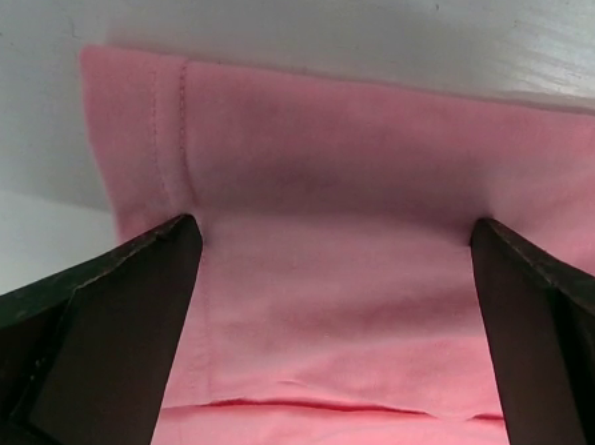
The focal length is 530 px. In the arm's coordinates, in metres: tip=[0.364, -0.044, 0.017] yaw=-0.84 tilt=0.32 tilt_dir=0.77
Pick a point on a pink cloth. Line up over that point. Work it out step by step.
Pink cloth: pixel (332, 365)
Going straight down, the gripper lands at: (332, 230)
Offset right in the picture ≈ -0.002 m
Offset up in the picture ≈ -0.059 m
Picture right, in the arm's axes = (cos(yaw), sin(yaw)) = (cos(-0.84), sin(-0.84)) = (0.667, -0.745)
Picture up, in the arm's axes = (-sin(yaw), cos(yaw)) = (0.745, 0.667)
Move = offset right * picture right + offset up * picture up = -0.002 * (0.667, -0.745) + (-0.059) * (0.745, 0.667) = (-0.045, -0.038) m
Goal = tip + move = (0.364, -0.044) + (-0.045, -0.038) = (0.319, -0.082) m
Length of the move = sqrt((-0.045)^2 + (-0.038)^2) = 0.059 m
Already lined up (within 0.02 m)? 0.059 >= 0.02, so no
